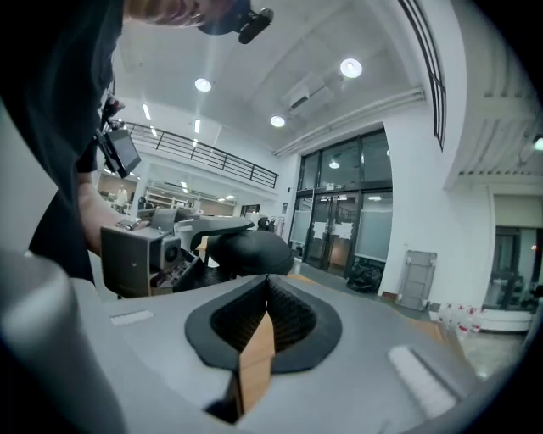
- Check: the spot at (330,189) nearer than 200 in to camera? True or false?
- True
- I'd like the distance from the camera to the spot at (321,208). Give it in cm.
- 411.7 cm
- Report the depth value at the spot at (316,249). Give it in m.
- 3.941 m
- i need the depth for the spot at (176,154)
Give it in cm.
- 361.7 cm
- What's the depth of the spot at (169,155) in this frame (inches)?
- 131.6 in
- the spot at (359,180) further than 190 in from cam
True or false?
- False
